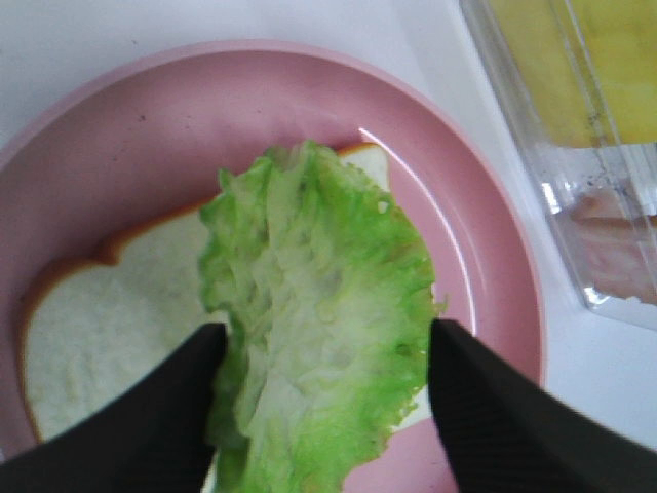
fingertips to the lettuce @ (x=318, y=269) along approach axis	42 mm
